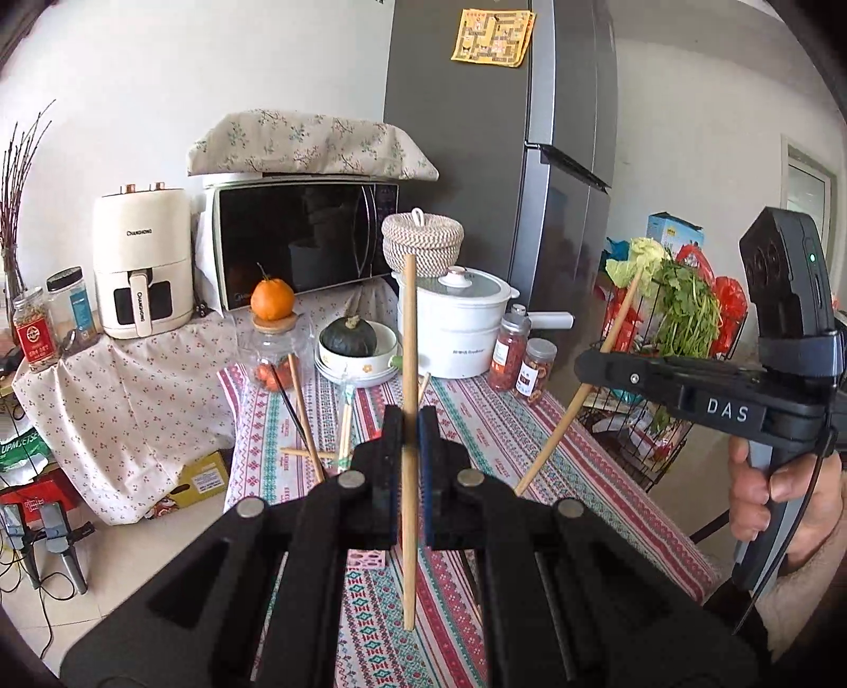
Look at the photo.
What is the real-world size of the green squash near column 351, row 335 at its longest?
Roughly 10.6 cm
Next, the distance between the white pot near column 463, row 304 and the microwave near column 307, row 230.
Roughly 36.3 cm
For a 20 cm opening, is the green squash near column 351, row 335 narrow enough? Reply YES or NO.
YES
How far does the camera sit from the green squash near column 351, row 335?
Roughly 58.0 cm
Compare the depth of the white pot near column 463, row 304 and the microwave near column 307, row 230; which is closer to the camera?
The white pot
